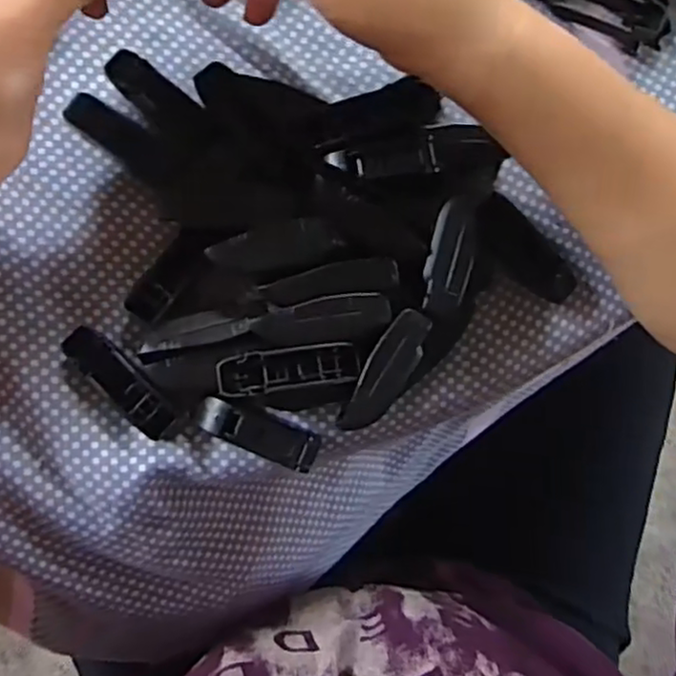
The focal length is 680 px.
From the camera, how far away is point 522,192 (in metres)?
0.314

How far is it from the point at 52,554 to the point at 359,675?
0.155 meters

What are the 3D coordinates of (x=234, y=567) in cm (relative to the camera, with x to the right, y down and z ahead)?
(-5.4, 12.1, 35.9)

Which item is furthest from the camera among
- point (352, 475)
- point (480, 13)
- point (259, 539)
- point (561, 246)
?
point (352, 475)

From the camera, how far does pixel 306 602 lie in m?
0.394

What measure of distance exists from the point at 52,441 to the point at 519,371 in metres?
0.206

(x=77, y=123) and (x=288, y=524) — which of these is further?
(x=288, y=524)

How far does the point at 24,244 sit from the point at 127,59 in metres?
0.090

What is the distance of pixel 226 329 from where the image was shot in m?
0.281

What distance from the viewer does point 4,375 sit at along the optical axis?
0.944 ft

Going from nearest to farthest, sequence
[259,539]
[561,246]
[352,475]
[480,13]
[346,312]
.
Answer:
[480,13]
[346,312]
[561,246]
[259,539]
[352,475]

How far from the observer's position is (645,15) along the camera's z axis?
308 mm

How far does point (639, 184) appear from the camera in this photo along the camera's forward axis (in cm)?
24.8

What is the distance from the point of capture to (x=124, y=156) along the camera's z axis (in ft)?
0.975

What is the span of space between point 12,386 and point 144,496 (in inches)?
2.85

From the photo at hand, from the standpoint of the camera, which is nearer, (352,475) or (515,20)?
(515,20)

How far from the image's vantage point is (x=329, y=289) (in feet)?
0.903

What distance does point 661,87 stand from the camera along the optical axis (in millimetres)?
323

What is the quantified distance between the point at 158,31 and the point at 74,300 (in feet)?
0.409

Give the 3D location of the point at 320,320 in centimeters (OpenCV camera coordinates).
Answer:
(-0.7, -0.7, 27.2)

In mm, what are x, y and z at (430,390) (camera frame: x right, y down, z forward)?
(41, 23, 308)

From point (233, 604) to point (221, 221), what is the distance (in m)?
0.210

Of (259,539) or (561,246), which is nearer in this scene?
(561,246)
